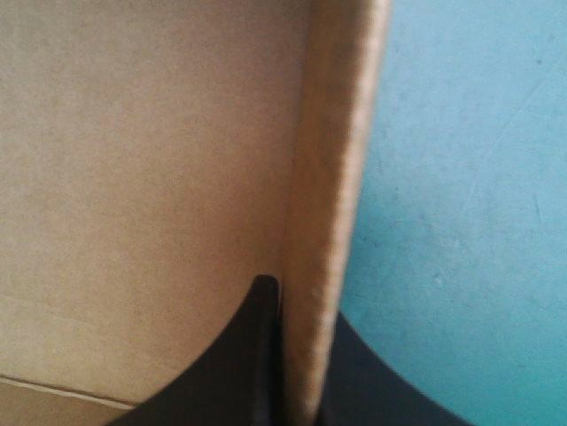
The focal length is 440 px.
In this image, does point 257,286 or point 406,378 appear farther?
point 406,378

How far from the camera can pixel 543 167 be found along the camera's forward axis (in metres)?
0.167

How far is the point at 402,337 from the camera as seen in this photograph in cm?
17.8

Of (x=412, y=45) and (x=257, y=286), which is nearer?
(x=257, y=286)

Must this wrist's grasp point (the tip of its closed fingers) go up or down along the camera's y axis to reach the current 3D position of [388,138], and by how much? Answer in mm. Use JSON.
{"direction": "up", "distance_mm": 53}

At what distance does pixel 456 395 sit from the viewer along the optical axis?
0.586 ft

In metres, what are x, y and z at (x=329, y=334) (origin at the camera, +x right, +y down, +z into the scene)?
(0.009, 0.027, 0.085)

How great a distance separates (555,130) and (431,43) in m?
0.057

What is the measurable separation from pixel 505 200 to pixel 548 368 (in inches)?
2.77

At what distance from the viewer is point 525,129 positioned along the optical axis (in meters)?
0.166

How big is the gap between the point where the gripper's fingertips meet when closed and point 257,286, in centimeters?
1.7

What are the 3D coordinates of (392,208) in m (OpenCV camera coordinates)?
(0.043, 0.006, 0.171)

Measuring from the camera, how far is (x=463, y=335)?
0.577 feet

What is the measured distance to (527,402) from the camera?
177 millimetres

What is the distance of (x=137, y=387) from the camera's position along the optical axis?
0.596 ft

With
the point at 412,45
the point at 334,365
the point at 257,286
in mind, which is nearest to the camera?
the point at 334,365

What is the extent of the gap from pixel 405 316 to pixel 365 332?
1.7 cm

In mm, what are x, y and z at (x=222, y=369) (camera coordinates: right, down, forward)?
(-10, 30, 75)

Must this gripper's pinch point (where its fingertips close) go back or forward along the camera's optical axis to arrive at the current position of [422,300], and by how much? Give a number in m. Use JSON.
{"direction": "forward", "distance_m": 0.053}

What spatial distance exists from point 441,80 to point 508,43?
0.090ft

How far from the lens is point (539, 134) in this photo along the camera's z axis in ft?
0.545

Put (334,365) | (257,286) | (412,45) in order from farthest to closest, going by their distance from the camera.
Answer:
(412,45) → (257,286) → (334,365)

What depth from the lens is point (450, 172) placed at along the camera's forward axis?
0.555ft

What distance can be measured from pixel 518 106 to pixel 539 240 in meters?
0.052

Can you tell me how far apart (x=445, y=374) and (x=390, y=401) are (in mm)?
130

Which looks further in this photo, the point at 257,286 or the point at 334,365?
the point at 257,286

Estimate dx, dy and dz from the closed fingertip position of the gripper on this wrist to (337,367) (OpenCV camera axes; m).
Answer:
(0.008, -0.002, -0.046)
